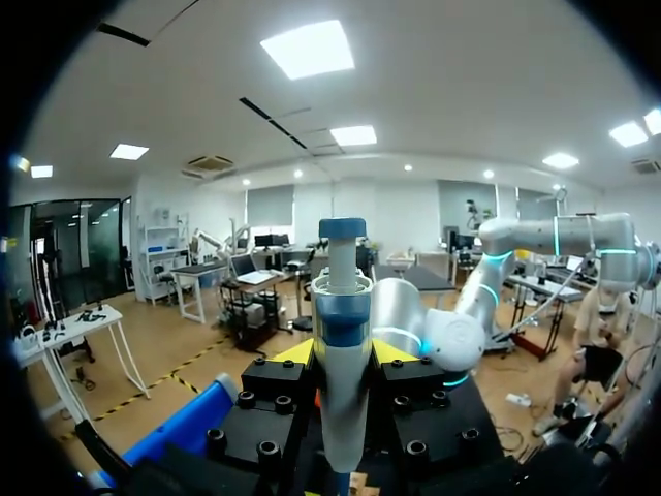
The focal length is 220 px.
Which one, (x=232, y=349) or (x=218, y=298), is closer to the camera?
(x=232, y=349)

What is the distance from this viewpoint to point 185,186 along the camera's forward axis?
3.936m

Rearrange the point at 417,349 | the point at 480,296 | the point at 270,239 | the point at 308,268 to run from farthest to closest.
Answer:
the point at 270,239
the point at 308,268
the point at 480,296
the point at 417,349

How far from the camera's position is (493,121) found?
70.53 inches

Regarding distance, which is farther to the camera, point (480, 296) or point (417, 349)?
point (480, 296)

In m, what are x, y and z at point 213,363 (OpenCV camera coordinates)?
(-1.256, 1.031, 1.718)

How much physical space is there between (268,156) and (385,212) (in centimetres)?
296.5

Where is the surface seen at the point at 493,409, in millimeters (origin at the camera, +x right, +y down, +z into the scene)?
(1114, 1108, 1021)

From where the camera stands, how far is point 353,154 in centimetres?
355.9

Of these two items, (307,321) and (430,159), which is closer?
(307,321)

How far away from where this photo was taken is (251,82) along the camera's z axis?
1.382 meters

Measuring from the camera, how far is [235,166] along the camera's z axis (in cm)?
387.4

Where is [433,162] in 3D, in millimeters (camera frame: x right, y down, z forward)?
(1748, -1812, 3617)

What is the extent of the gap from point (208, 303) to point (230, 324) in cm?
135.1

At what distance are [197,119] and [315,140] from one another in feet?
5.864

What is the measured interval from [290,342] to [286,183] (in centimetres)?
440.3

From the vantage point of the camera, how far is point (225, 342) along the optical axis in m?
2.166

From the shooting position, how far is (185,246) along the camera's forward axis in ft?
13.150

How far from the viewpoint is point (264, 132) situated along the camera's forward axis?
2.537 metres

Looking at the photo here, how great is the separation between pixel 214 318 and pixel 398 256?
3185 mm

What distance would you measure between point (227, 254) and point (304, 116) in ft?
6.389

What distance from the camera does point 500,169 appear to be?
3272 millimetres

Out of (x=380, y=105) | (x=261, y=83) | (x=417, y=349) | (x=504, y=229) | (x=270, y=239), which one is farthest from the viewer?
(x=270, y=239)
